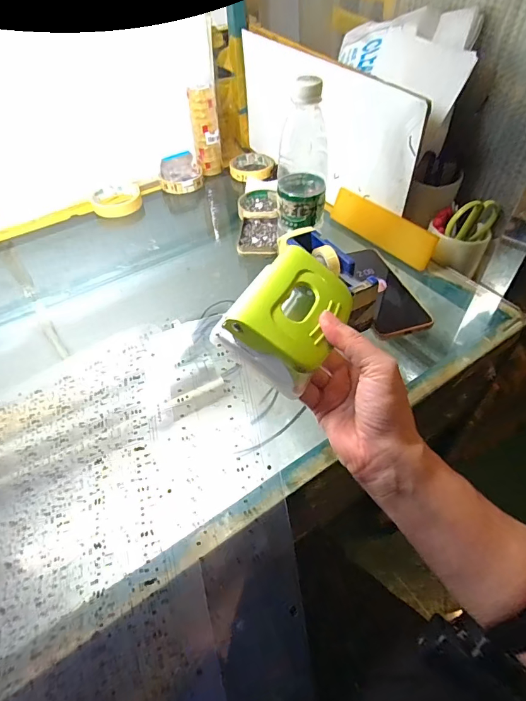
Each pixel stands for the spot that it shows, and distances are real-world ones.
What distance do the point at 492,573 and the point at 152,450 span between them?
0.240 metres

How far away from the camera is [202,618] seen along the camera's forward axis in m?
0.233

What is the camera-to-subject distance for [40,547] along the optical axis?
27.1cm

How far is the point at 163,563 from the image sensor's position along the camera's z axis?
0.795 feet

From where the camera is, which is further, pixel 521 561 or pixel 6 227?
pixel 6 227

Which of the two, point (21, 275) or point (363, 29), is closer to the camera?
point (363, 29)

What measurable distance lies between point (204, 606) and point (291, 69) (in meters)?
0.746

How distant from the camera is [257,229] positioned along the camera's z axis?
25.36 inches

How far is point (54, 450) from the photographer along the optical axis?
11.83 inches

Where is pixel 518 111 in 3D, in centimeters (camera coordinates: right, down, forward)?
(32.1, -29.9, 50.1)

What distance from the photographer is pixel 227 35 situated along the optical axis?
71.9 cm

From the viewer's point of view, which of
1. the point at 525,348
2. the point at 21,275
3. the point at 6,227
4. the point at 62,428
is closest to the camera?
the point at 62,428

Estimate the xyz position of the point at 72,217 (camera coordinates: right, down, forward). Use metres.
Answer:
(-0.342, -0.239, 0.715)

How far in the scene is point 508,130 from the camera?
522 millimetres

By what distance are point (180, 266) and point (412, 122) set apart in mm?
556

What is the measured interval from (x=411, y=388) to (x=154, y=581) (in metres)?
0.317

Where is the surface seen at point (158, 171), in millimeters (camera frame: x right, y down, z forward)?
(-198, -340, 759)

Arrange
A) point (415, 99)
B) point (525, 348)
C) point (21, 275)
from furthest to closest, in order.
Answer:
1. point (525, 348)
2. point (21, 275)
3. point (415, 99)

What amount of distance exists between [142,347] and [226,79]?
69.6cm

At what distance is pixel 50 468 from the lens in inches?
11.61

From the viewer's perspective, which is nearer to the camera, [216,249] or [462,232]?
[462,232]

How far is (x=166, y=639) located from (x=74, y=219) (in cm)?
70.5

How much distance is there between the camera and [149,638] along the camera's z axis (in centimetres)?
22.9
